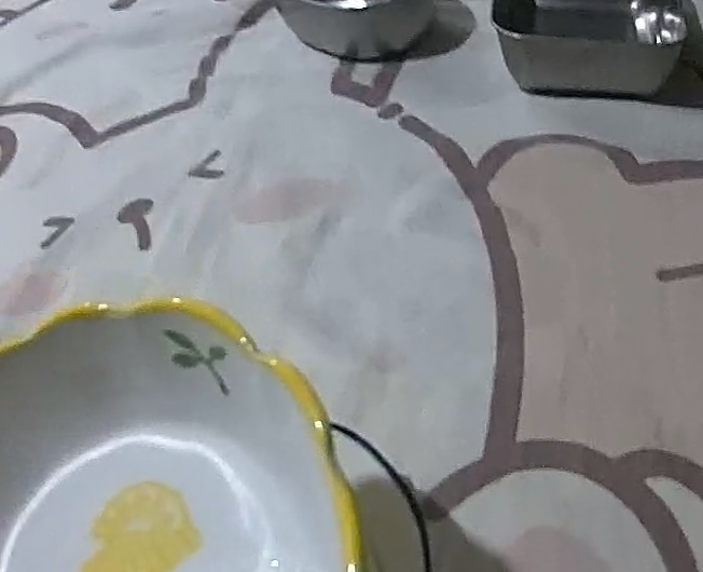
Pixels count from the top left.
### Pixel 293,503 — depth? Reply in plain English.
Looking through the camera, pixel 293,503 is about 0.167 metres away.

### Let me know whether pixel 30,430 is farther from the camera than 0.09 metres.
yes

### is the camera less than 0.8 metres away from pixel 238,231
yes

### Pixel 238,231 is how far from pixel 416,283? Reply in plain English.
A straight line from pixel 416,283 to pixel 238,231 would be 0.094 metres long.

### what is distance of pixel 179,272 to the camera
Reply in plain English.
Looking through the camera, pixel 179,272 is about 0.373 metres away.

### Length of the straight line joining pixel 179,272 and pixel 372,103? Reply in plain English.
Measured point to point, pixel 179,272 and pixel 372,103 are 0.146 metres apart.

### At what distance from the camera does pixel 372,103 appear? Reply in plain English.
Pixel 372,103 appears at a camera distance of 0.436 metres.

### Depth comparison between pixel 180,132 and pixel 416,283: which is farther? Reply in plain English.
As for pixel 180,132 and pixel 416,283, the farther away is pixel 180,132.

